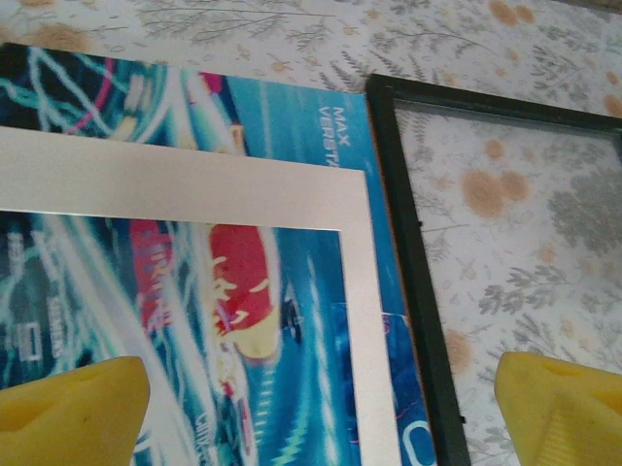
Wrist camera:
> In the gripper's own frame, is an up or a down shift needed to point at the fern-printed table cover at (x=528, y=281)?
To aim directly at the fern-printed table cover at (x=528, y=281), the end effector must shift, in its own frame, down.
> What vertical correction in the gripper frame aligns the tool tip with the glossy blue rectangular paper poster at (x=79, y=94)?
For the arm to point straight at the glossy blue rectangular paper poster at (x=79, y=94), its up/down shift in the end effector's frame is 4.8 centimetres up.
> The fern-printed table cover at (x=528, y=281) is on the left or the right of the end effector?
The fern-printed table cover at (x=528, y=281)? right.
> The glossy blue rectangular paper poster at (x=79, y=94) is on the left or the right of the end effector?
The glossy blue rectangular paper poster at (x=79, y=94)? left.
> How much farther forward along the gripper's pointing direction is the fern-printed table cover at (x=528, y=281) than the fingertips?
The fern-printed table cover at (x=528, y=281) is 19.2 centimetres ahead.
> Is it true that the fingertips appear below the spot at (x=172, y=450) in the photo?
No.
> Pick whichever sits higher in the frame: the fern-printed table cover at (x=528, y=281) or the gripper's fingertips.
In the frame, the fern-printed table cover at (x=528, y=281) appears higher than the gripper's fingertips.
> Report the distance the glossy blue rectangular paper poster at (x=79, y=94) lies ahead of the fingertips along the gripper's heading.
17.7 centimetres ahead.
